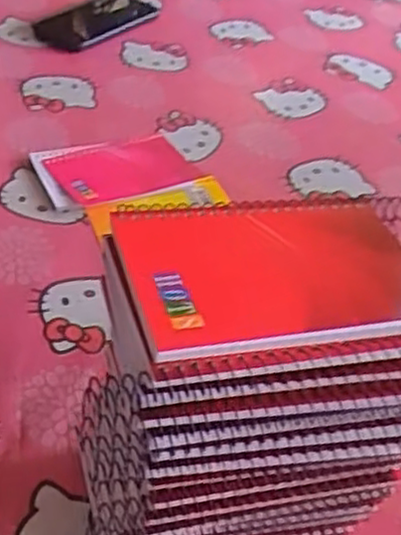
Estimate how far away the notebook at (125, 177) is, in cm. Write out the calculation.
Endpoints: (43, 186), (193, 164)
True size ~ 13.7 cm
Apparent size = sqrt((193 - 43)**2 + (186 - 164)**2) = 152 px
Focal length ~ 720 px
Depth = focal length * true size / apparent size = 720 * 13.7 / 152 = 64.9 cm
